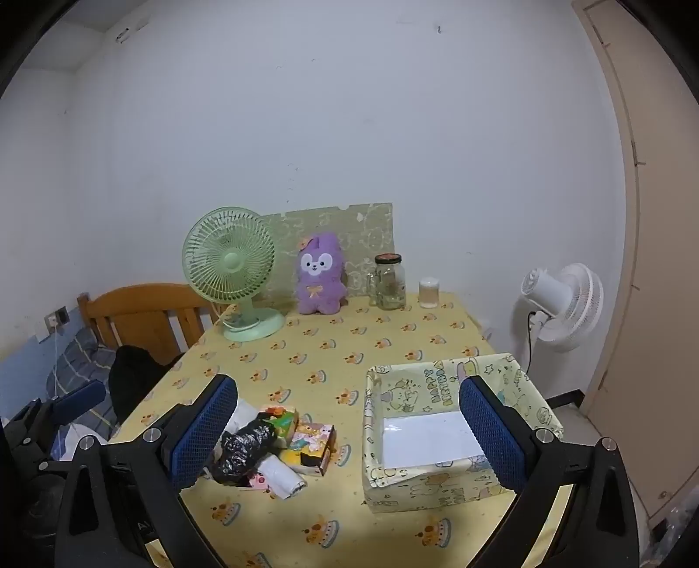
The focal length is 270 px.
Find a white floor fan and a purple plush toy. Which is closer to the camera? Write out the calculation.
White floor fan: at (569, 298), depth ~ 58.9 cm
Purple plush toy: at (321, 290), depth ~ 70.4 cm
Depths: 58.9 < 70.4
Closer to the camera: white floor fan
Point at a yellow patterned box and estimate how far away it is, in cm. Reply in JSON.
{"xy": [413, 389], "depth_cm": 32.1}
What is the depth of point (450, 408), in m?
0.328
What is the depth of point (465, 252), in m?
0.761
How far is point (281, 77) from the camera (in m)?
0.584
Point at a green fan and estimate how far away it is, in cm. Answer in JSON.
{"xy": [229, 247], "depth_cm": 51.1}
